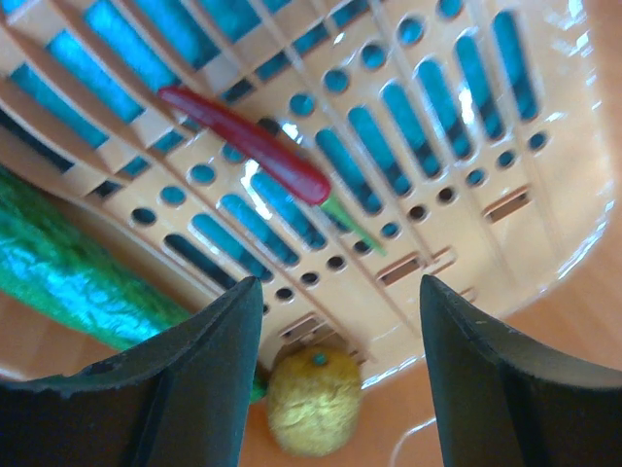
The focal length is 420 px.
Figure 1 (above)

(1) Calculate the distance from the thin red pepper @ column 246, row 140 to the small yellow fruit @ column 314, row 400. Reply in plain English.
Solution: That's roughly 13.5 centimeters.
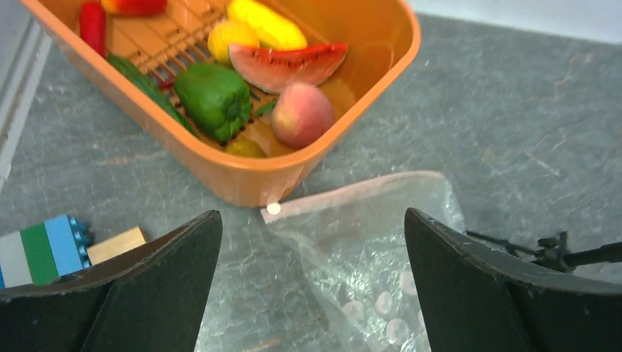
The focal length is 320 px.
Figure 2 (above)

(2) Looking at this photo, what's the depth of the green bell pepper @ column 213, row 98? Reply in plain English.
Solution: I'd estimate 33.3 centimeters.
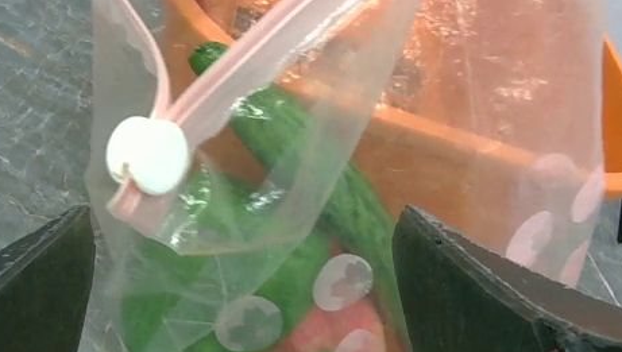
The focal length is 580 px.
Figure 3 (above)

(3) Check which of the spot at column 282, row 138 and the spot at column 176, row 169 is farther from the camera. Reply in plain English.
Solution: The spot at column 282, row 138, by depth.
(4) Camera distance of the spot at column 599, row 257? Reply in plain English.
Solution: 52.2 centimeters, roughly.
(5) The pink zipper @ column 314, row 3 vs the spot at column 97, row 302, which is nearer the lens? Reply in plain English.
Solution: The pink zipper @ column 314, row 3, I think.
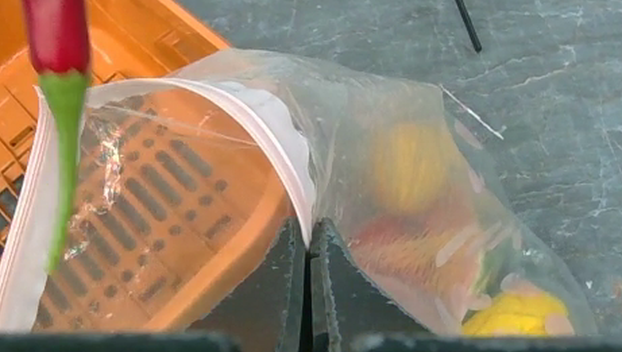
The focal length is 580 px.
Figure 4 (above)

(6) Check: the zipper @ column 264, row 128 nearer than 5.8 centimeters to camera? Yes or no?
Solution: No
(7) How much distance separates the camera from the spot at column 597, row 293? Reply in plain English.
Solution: Roughly 38.7 centimeters.
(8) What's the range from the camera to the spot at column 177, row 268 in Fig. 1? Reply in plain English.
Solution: Somewhere near 19.4 centimeters.
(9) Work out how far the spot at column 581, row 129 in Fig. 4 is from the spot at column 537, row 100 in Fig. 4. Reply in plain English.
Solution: Roughly 4.0 centimeters in a straight line.
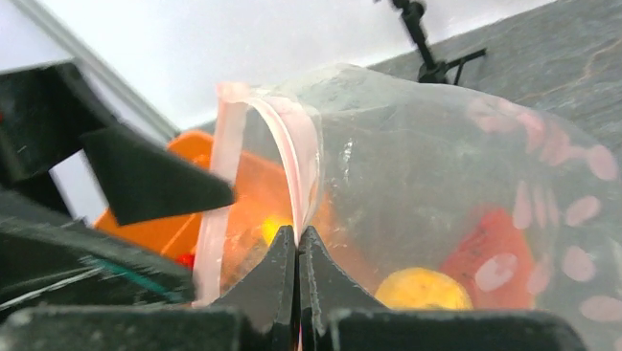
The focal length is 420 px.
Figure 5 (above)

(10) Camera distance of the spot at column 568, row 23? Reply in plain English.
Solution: I'd say 54.9 centimeters.
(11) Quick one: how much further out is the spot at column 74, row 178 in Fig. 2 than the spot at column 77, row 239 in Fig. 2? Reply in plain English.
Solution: 4.7 centimeters farther.
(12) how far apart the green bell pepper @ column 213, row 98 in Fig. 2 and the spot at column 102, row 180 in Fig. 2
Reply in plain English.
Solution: It's about 16.2 centimeters.
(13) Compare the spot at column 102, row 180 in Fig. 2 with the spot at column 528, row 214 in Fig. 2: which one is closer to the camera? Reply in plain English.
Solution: The spot at column 102, row 180 in Fig. 2 sits closer.
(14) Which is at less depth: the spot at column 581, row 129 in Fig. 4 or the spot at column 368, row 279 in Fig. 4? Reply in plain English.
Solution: The spot at column 368, row 279 in Fig. 4 is closest.
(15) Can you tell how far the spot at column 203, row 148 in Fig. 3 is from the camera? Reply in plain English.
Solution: Around 13.0 centimeters.
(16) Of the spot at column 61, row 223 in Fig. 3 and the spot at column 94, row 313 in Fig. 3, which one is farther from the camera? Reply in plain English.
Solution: The spot at column 94, row 313 in Fig. 3 is further.
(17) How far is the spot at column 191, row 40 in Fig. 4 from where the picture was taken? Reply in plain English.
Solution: Roughly 34.4 centimeters.
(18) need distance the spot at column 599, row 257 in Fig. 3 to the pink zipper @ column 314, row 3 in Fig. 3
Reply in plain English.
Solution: approx 47.2 centimeters
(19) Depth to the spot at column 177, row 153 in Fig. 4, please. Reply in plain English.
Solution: It's roughly 22.4 centimeters from the lens.
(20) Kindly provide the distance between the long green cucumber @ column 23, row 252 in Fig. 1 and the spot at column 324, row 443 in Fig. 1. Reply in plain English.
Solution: Approximately 16.9 centimeters.
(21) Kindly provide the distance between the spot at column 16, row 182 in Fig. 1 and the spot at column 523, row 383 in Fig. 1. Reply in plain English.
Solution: The distance is about 15.5 centimeters.
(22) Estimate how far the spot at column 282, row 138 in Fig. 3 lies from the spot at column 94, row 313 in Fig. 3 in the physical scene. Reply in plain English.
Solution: Around 22.2 centimeters, point to point.
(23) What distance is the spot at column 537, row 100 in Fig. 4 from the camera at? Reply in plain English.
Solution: 45.3 centimeters from the camera.
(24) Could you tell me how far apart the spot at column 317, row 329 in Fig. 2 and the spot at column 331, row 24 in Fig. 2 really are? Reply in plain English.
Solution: That's roughly 37.3 centimeters.
